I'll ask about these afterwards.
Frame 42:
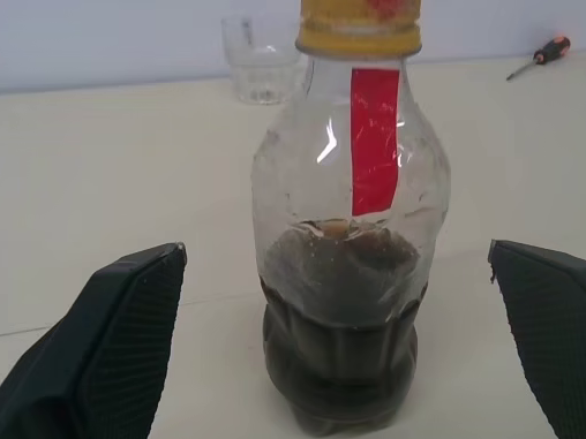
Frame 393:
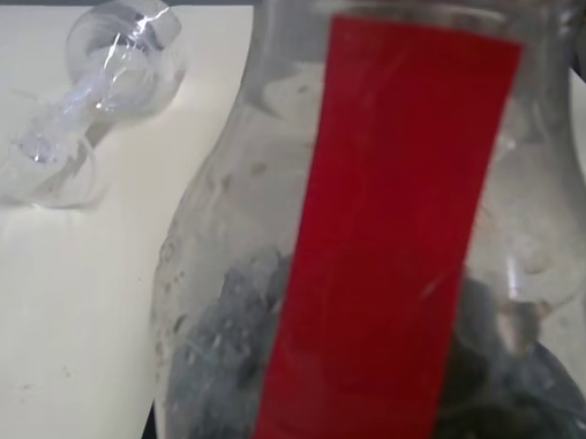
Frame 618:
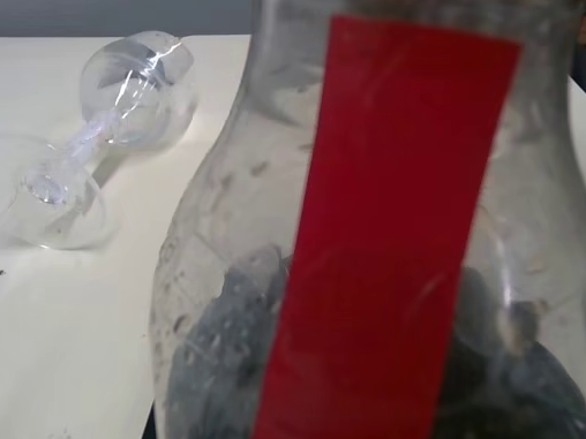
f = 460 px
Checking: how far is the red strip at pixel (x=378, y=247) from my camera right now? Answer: 8.6 cm
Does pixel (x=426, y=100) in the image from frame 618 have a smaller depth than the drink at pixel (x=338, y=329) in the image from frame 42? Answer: Yep
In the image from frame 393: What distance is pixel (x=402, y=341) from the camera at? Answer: 9.4 cm
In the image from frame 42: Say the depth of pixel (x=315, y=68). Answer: 11.1 cm
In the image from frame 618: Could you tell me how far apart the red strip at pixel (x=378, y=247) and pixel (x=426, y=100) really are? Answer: 3.2 cm
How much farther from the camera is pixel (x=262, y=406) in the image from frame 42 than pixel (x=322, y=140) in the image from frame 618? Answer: 9.8 cm
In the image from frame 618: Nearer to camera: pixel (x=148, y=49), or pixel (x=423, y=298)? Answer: Pixel (x=423, y=298)
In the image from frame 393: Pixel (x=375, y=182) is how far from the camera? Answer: 11.1 cm
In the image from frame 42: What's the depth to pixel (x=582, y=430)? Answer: 7.0 cm
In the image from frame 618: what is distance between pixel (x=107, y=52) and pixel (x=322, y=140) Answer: 29.1 cm
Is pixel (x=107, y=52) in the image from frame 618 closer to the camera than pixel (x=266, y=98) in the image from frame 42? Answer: Yep
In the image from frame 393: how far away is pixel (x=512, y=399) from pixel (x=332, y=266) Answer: 4.5 cm
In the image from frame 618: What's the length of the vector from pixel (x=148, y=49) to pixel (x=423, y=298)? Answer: 30.1 cm
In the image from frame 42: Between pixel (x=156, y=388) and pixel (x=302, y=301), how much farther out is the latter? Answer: 6.6 cm
